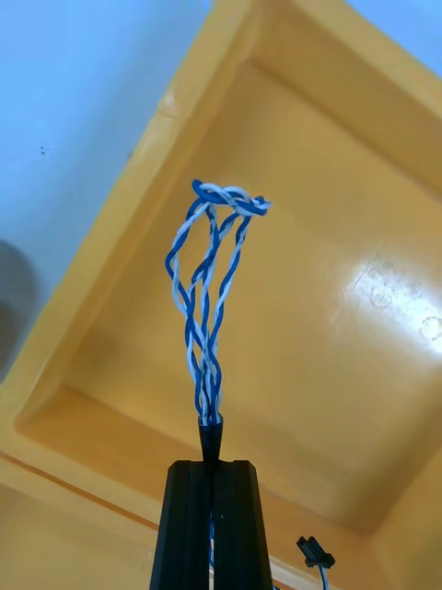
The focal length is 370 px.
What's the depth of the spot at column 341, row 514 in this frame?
31 cm.
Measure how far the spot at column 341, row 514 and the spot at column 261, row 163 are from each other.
30 cm.
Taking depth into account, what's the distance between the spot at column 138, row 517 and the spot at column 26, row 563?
16 cm.
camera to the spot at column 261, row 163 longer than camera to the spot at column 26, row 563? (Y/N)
N.
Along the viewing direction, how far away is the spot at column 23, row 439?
21 cm.
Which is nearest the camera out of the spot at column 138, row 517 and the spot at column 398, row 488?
The spot at column 138, row 517.
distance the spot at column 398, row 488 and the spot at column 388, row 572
6 cm.
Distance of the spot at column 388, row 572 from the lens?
29 cm.
